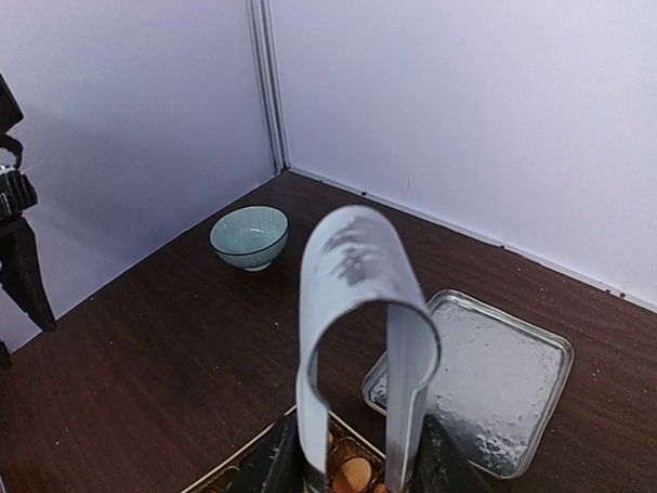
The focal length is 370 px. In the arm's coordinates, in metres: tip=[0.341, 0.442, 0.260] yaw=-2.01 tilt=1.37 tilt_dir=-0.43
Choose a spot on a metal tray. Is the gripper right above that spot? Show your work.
Metal tray: pixel (499, 383)
Spot straight below the gripper: (357, 431)
Error right in the picture ~ 0.139 m
Error up in the picture ~ 0.148 m
Picture right, in the arm's axes = (cos(yaw), sin(yaw)) = (cos(-2.01), sin(-2.01)) = (-0.425, -0.905)
Picture up, in the arm's axes = (-sin(yaw), cos(yaw)) = (0.905, -0.425)
Move = error right * picture right + error up * picture up = 0.139 * (-0.425, -0.905) + 0.148 * (0.905, -0.425) = (0.075, -0.189) m
New position = tip + move = (0.341, 0.442) + (0.075, -0.189) = (0.416, 0.253) m
Length of the move = sqrt(0.075**2 + (-0.189)**2) = 0.203 m
Lined up (within 0.02 m)? 0.203 >= 0.02, so no
